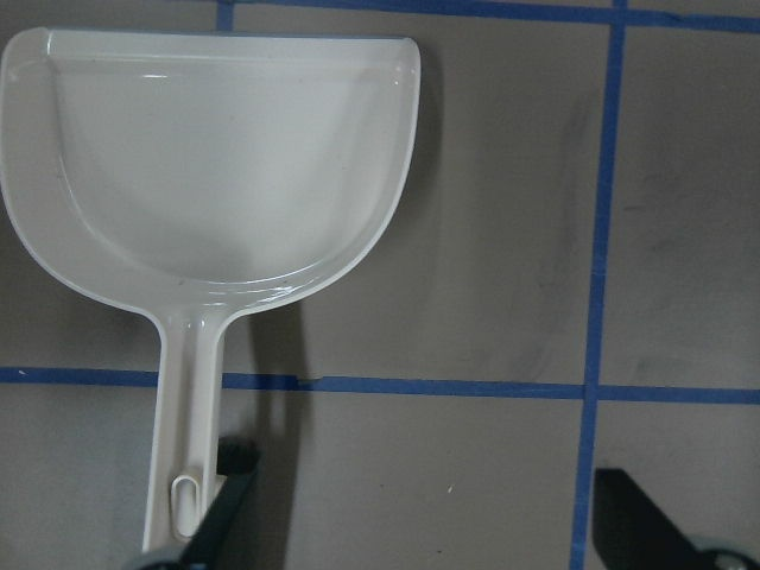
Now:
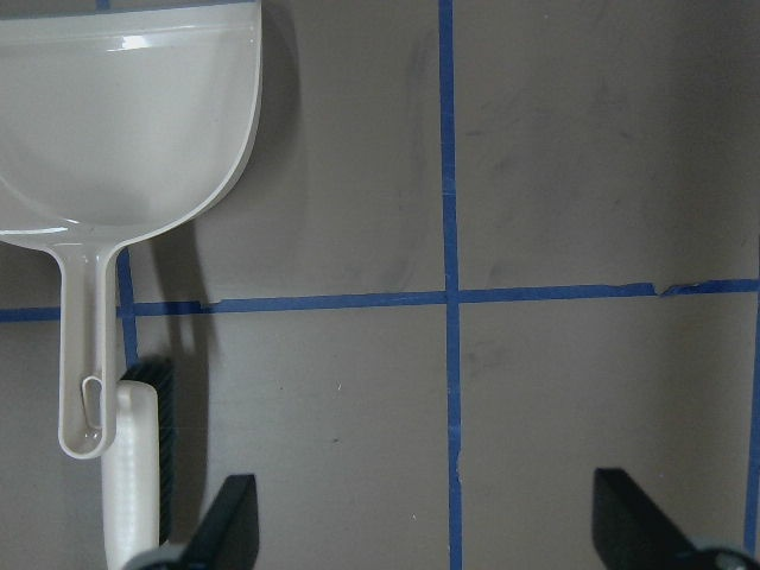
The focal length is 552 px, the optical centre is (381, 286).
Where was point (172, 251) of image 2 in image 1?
[273, 315]
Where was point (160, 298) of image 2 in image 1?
[252, 369]
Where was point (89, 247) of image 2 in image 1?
[191, 310]
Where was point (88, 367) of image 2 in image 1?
[178, 460]
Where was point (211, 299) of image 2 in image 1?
[312, 375]
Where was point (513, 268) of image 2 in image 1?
[663, 365]
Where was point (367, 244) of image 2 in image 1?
[499, 324]
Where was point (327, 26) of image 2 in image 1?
[477, 74]
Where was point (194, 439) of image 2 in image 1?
[272, 540]
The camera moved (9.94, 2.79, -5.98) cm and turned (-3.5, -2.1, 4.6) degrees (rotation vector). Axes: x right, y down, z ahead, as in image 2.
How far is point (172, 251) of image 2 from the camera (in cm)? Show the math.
In image 1: (273, 315)
Lens distortion: small
Corrected for the turn = (273, 315) rotated by (3.5, 2.1, -4.6) degrees = (295, 289)
Shift in x = 295 - 172 = 123 px
Pixels from centre = 295 - 381 = -86 px
Depth = (focal length × move right - pixels from centre × move ahead) / shift = (552 × 9.94 - (-86) × (-5.98)) / 123 = (5486.88 - 514.28) / 123 = 4972.6 / 123 = 40.4 cm
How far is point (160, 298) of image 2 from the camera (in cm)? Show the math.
In image 1: (252, 369)
Lens distortion: small
Corrected for the turn = (252, 369) rotated by (3.5, 2.1, -4.6) degrees = (280, 343)
Shift in x = 280 - 160 = 120 px
Pixels from centre = 280 - 381 = -101 px
Depth = (focal length × move right - pixels from centre × move ahead) / shift = (552 × 9.94 - (-101) × (-5.98)) / 120 = (5486.88 - 603.98) / 120 = 4882.9 / 120 = 40.7 cm
